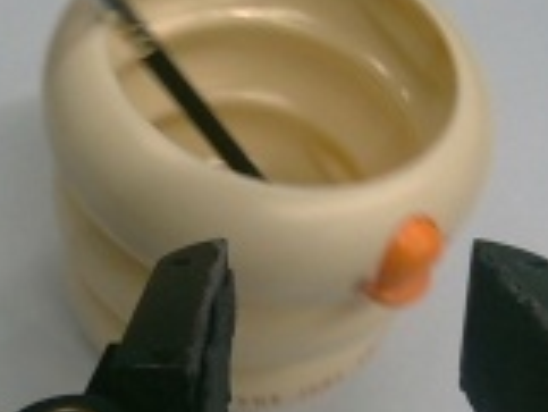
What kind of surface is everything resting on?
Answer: It is a plain, pale grey surface.
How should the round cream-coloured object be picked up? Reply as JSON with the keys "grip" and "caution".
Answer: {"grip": "hold it firmly by its rounded sides or rim", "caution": "keep it upright so that nothing inside falls out, and avoid pulling on the part that sticks out"}
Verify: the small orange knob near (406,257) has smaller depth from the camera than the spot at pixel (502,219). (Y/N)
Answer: Y
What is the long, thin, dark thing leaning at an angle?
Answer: It is a slim black stick, perhaps the handle of a brush or a pen.
